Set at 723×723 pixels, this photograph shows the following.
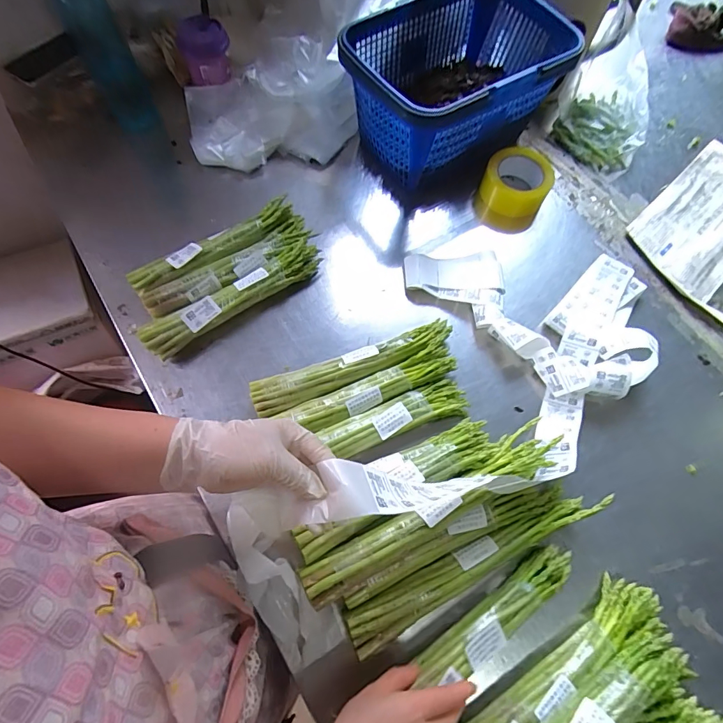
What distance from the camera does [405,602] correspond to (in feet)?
1.487

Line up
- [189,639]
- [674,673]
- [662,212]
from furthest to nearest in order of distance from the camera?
[662,212] → [674,673] → [189,639]

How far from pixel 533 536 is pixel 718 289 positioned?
517 mm

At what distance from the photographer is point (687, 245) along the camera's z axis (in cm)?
70.8

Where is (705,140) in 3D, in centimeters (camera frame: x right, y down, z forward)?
(64.9, -41.8, 81.3)

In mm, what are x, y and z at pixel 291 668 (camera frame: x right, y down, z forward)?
(-76, 332, 446)

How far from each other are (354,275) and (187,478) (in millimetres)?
417

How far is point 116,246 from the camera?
35.12 inches

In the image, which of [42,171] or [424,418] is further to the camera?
[42,171]

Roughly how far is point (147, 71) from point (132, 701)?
0.963 m

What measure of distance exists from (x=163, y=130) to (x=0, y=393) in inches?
24.39

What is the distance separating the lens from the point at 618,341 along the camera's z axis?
573 mm

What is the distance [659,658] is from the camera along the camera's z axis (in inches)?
16.75

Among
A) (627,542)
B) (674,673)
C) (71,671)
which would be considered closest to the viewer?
(71,671)

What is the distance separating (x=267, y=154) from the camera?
2.417ft

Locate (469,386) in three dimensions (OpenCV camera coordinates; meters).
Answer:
(0.154, 0.036, 0.604)

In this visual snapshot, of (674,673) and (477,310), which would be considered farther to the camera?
(477,310)

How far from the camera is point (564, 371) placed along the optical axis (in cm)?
57.6

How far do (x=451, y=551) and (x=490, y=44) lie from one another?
83.8cm

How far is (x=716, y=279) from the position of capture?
0.685 metres

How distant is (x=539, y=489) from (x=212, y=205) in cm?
70.7

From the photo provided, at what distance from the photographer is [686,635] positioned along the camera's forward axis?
49.5 centimetres

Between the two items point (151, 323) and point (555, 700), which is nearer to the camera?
point (555, 700)
